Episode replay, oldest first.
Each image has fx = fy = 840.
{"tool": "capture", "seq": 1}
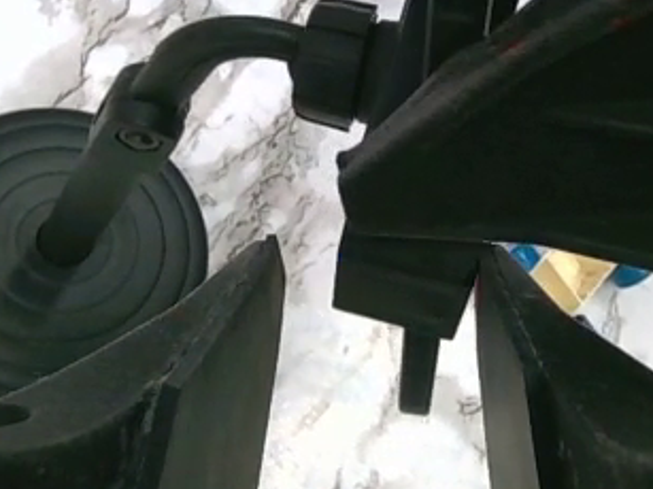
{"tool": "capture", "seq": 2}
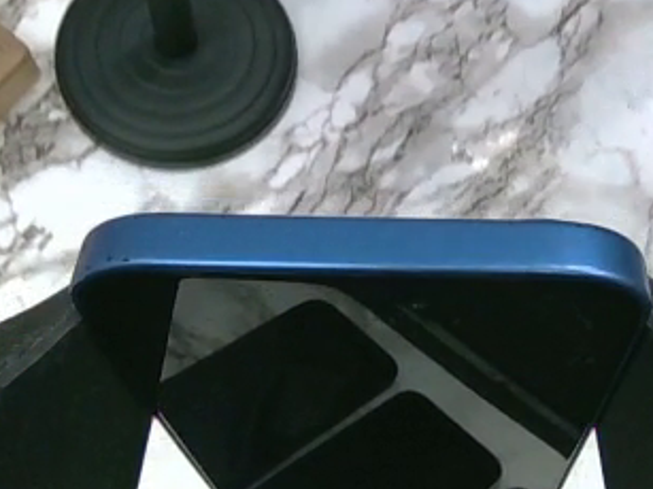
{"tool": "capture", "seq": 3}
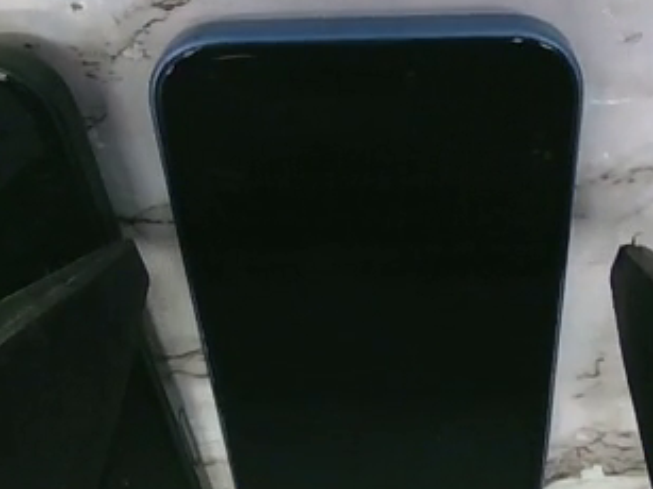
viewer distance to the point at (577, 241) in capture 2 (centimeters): 9.3
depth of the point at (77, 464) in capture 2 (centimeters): 11.1
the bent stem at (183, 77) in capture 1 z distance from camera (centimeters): 18.2
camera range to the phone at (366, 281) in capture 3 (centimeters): 15.9
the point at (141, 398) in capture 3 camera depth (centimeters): 18.2
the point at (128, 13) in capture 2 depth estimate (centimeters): 39.2
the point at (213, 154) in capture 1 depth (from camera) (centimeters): 36.5
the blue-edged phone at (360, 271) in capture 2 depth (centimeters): 9.5
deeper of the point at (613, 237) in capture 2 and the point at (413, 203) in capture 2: point at (413, 203) in capture 2
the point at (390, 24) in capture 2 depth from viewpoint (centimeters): 42.1
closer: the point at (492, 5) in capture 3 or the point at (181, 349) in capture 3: point at (492, 5) in capture 3
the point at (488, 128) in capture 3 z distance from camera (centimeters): 13.7
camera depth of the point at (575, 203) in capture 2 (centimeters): 40.8
